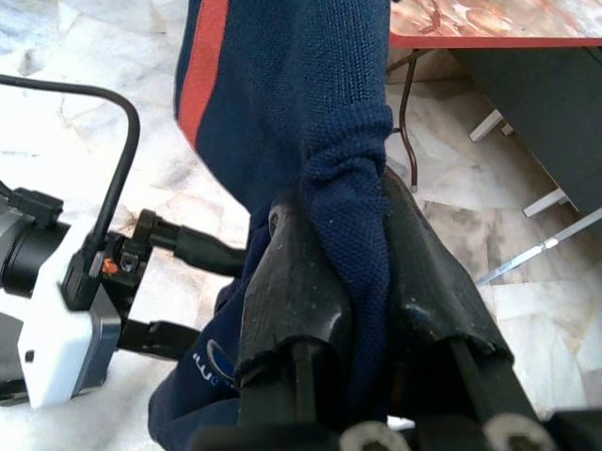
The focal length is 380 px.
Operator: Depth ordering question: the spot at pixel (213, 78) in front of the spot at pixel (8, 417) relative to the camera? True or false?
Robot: True.
